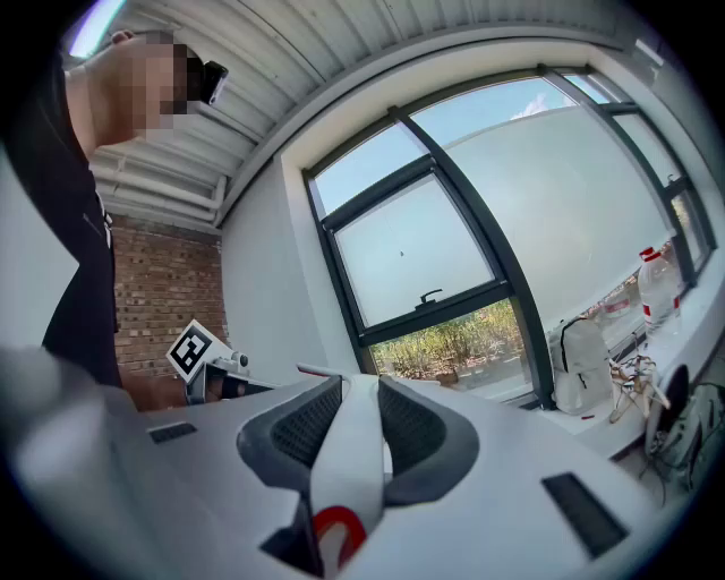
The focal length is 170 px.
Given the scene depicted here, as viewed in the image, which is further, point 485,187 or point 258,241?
point 258,241

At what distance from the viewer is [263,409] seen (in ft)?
0.20

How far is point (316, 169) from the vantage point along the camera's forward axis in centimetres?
137.5

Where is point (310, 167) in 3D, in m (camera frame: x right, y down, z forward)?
(-0.492, -1.192, 1.396)

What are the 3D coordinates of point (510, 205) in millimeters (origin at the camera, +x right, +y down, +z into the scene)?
(828, -478, 718)

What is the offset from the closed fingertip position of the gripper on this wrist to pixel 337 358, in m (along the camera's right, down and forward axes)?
(-0.123, 0.299, 0.741)

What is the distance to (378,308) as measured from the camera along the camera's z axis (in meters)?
1.07

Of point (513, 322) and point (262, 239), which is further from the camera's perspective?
point (262, 239)

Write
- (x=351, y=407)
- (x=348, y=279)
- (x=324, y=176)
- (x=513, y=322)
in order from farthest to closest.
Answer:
(x=324, y=176) > (x=348, y=279) > (x=513, y=322) > (x=351, y=407)

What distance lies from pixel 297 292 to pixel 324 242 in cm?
44.0

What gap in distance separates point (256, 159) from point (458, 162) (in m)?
1.70

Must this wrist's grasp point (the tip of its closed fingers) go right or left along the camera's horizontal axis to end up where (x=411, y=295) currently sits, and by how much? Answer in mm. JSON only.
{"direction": "right", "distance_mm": 298}

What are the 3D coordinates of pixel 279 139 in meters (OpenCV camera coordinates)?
(-0.742, -1.355, 1.143)

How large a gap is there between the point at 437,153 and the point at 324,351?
130.5cm

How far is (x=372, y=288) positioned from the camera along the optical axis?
3.606 feet

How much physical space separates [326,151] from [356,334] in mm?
1600

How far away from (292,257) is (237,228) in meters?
1.06

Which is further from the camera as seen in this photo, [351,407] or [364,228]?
[364,228]

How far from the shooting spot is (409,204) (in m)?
1.01

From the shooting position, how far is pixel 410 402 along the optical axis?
2.73 inches

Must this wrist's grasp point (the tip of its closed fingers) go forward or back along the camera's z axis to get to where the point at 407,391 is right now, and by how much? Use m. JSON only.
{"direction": "back", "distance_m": 0.028}

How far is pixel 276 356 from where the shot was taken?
0.97m

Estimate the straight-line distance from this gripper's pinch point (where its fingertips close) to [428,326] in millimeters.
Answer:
845

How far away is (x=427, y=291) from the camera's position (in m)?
0.94

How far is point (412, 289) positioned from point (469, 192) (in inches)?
24.83

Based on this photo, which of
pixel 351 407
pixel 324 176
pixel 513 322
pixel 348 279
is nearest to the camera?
pixel 351 407

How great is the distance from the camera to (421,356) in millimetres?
949
